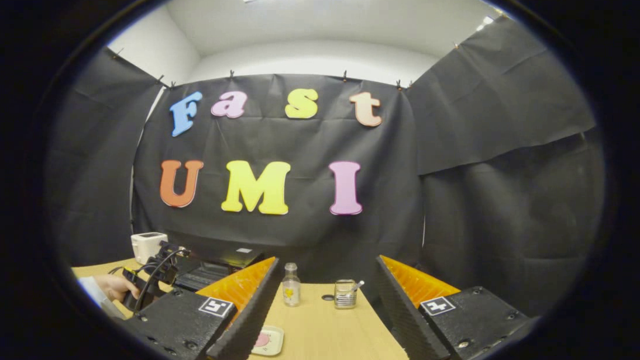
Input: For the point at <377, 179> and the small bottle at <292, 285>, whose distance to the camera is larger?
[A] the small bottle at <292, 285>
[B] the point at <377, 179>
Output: B
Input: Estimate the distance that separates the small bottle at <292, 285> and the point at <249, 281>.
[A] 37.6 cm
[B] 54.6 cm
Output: B
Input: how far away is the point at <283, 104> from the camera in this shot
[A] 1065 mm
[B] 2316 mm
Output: A
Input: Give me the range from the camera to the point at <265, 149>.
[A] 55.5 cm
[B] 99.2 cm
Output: B
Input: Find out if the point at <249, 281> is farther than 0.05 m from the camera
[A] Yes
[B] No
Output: A
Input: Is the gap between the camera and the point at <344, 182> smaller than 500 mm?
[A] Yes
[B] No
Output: B
